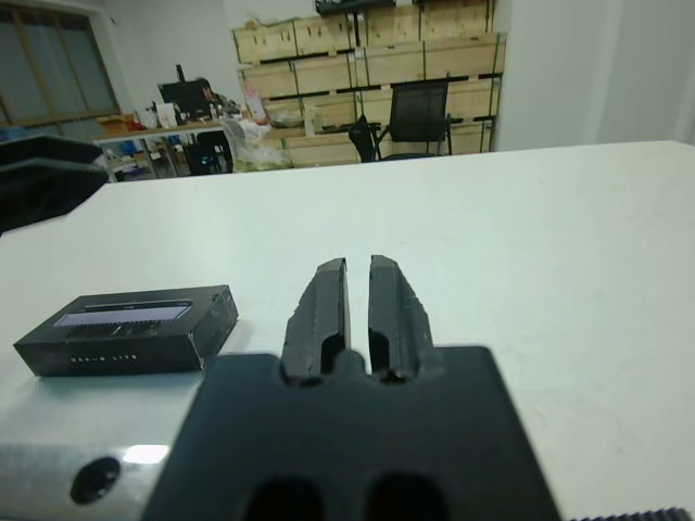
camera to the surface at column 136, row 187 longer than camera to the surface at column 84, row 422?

yes

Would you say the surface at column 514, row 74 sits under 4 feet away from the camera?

no

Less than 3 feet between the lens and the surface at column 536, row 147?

no

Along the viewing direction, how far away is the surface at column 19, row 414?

roughly 0.6 feet

